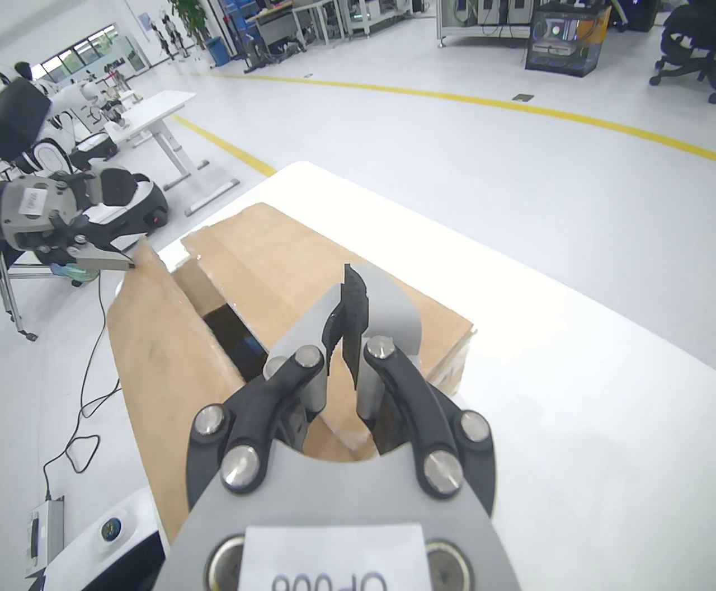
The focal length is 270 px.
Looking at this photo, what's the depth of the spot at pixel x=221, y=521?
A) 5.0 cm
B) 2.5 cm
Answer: A
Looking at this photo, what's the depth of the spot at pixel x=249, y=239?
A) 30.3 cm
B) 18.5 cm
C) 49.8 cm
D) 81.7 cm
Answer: A
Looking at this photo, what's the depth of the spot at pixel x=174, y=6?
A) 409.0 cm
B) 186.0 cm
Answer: A
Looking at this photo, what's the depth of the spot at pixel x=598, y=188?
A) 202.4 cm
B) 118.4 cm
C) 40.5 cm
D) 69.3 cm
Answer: B
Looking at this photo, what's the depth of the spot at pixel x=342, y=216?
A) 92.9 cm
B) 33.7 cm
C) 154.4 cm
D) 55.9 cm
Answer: D
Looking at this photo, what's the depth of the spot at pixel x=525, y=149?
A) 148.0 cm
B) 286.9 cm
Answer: A
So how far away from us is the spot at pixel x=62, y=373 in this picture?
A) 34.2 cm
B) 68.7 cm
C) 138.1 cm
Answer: C
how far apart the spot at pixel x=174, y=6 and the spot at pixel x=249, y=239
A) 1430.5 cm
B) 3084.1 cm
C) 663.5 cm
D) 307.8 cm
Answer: C
